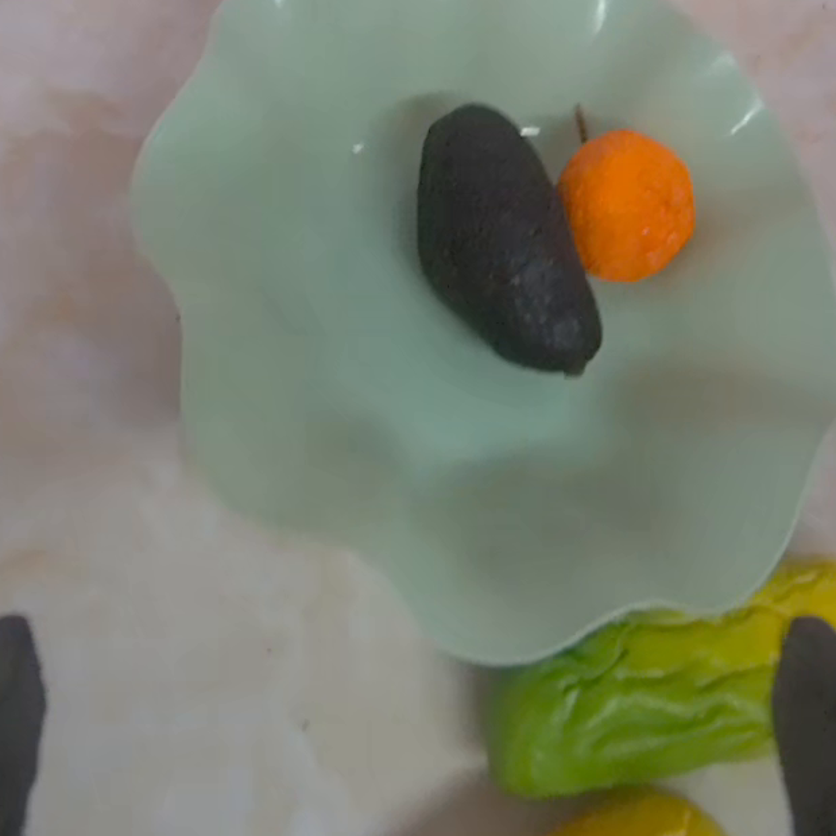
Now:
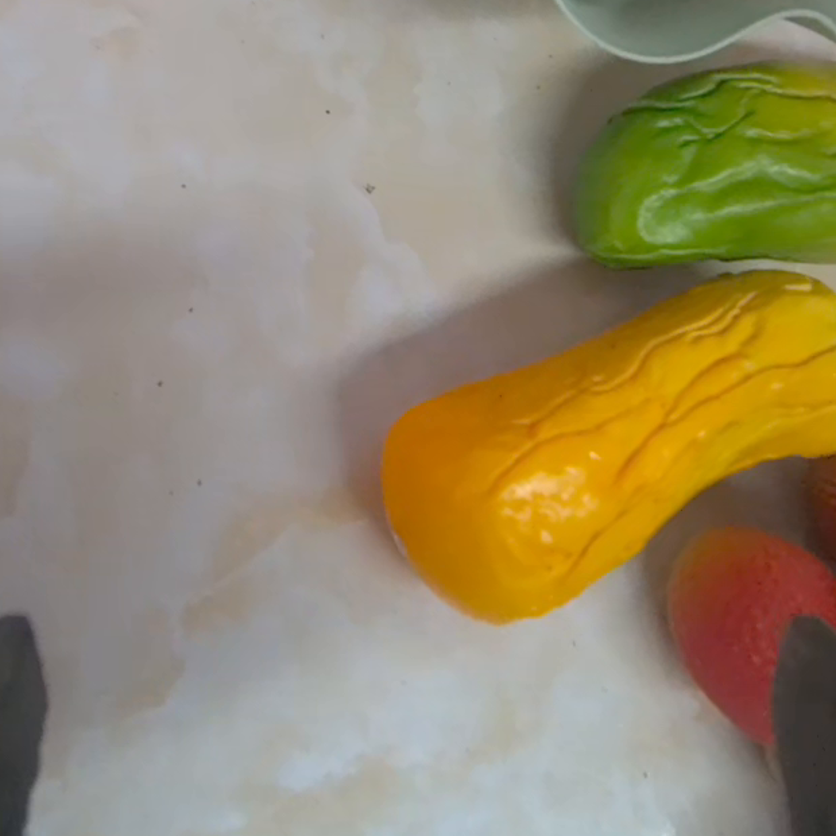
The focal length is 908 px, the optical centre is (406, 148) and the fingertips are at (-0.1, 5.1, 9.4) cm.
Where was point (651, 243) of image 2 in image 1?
[544, 784]
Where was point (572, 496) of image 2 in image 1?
out of view
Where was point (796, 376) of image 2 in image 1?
out of view
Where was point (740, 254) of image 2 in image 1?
[624, 784]
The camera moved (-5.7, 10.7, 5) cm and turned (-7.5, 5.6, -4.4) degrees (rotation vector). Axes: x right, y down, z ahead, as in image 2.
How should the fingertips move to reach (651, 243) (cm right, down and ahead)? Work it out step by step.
Match in image 1: (544, 784)
Lens distortion: small, but non-square pixels can throw off triangulation
Depth by eye ≈ 21.4 cm
Right of the camera = (x − centre x) × depth ÷ focal length = (651 − 406) × 21.4 ÷ 908 = 5.8 cm
Down from the camera = (y − centre y) × depth ÷ focal length = (243 − 148) × 21.4 ÷ 908 = 2.2 cm
Offset = (right, down, depth) − fingertips = (5.8, 2.2, 21.4) − (-0.1, 5.1, 9.4) = (5.9, -2.9, 12.0) cm
Between the fingers? no
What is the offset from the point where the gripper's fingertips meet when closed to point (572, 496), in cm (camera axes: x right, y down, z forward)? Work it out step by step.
Match in image 1: out of view, so can't triangulate
Depth by eye ≈ 17.0 cm
Right of the camera ≈ 3.1 cm
Down from the camera ≈ 6.1 cm
Offset = (right, down, depth) − fingertips = (3.1, 6.1, 17.0) − (-0.1, 5.1, 9.4) = (3.2, 1.0, 7.6) cm
Between the fingers? no
